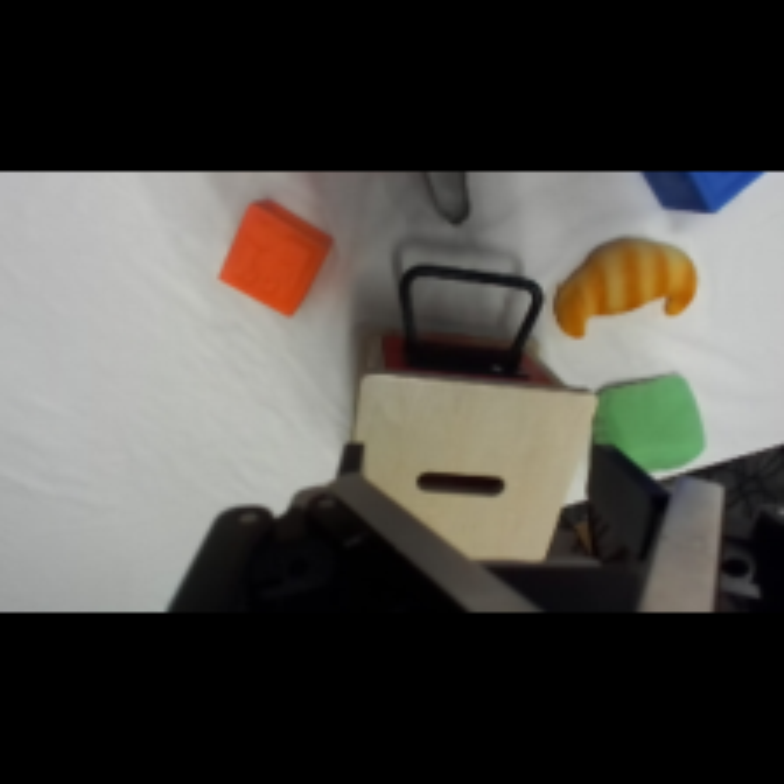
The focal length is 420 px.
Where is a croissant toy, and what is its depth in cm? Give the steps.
Location: (621, 274)
Opposite edges: (613, 241), (630, 309)
Span in the image = √((630 − 613)² + (309 − 241)²) = 70 px
Real span ≈ 5.5 cm
Distance = focal length × real span ÷ span in the image = 420 × 5.5 ÷ 70 = 33.0 cm
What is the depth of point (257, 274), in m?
0.290
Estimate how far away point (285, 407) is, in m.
0.390
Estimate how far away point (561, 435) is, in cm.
28.1
